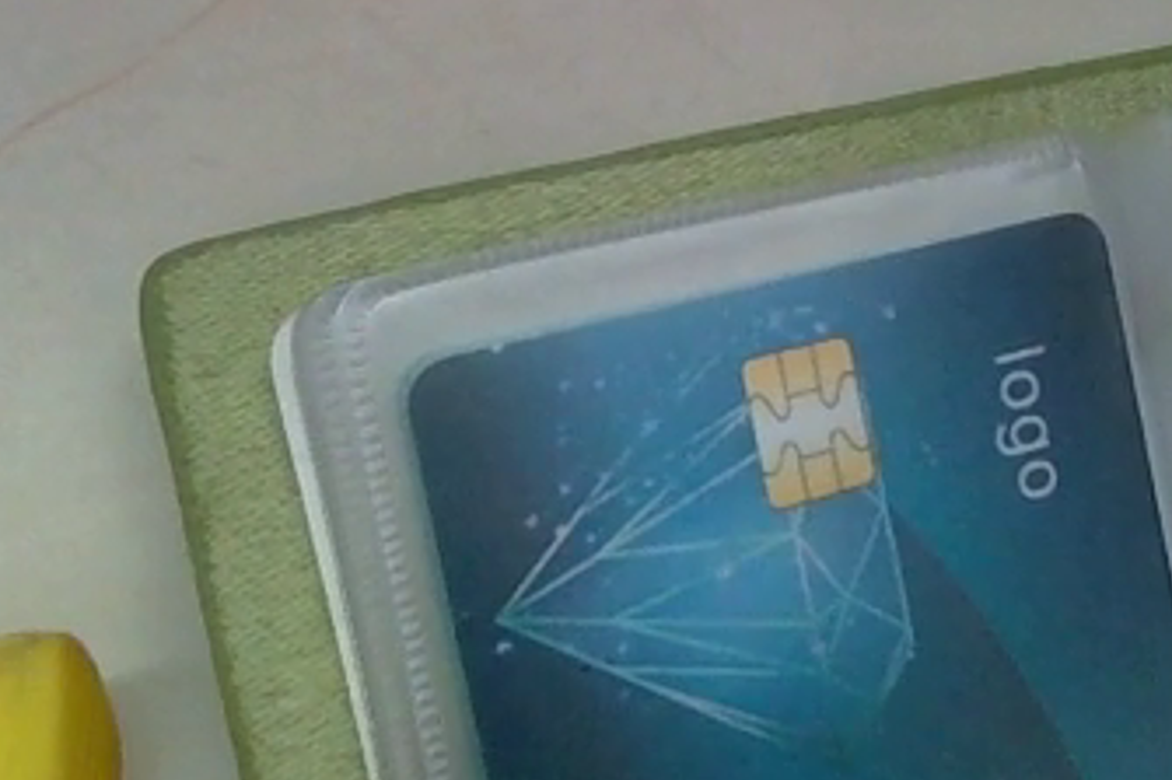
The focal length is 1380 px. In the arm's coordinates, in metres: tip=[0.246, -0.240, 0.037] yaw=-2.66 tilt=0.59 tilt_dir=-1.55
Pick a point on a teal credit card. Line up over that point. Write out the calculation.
Teal credit card: pixel (806, 645)
Spot straight below the gripper: (780, 688)
Gap right in the image: about 0.001 m
Gap up in the image: about 0.003 m
Image right, in the arm's axes = (cos(yaw), sin(yaw)) = (cos(-2.66), sin(-2.66)) = (-0.886, -0.463)
Image up, in the arm's axes = (-sin(yaw), cos(yaw)) = (0.463, -0.886)
Move = gap right * image right + gap up * image up = 0.001 * (-0.886, -0.463) + 0.003 * (0.463, -0.886) = (0.001, -0.003) m
Target = tip + move = (0.246, -0.240) + (0.001, -0.003) = (0.247, -0.243) m
Length of the move = sqrt(0.001^2 + (-0.003)^2) = 0.003 m
Lined up already (within 0.02 m)? 0.003 < 0.02, so yes
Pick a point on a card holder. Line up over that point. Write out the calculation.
Card holder: pixel (225, 470)
Spot straight below the gripper: (780, 688)
Gap right in the image: about -0.038 m
Gap up in the image: about 0.016 m
Image right, in the arm's axes = (cos(yaw), sin(yaw)) = (cos(-2.66), sin(-2.66)) = (-0.886, -0.463)
Image up, in the arm's axes = (-sin(yaw), cos(yaw)) = (0.463, -0.886)
Move = gap right * image right + gap up * image up = -0.038 * (-0.886, -0.463) + 0.016 * (0.463, -0.886) = (0.041, 0.003) m
Target = tip + move = (0.246, -0.240) + (0.041, 0.003) = (0.287, -0.237) m
Length of the move = sqrt(0.041^2 + 0.003^2) = 0.041 m
Lined up already (within 0.02 m)? 0.041 >= 0.02, so no
